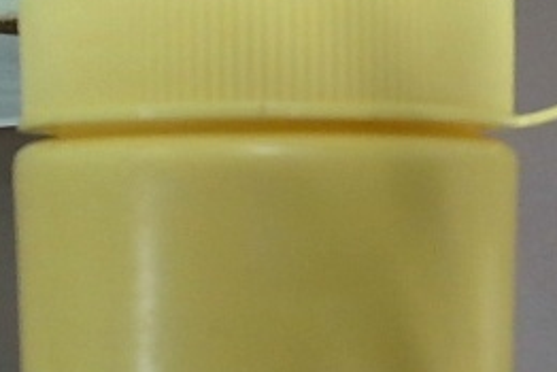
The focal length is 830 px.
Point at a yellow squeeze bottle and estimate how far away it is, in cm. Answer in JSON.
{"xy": [266, 186], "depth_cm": 7.7}
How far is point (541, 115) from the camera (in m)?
0.35
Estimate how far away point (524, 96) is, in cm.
35.2
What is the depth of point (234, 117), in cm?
7.7
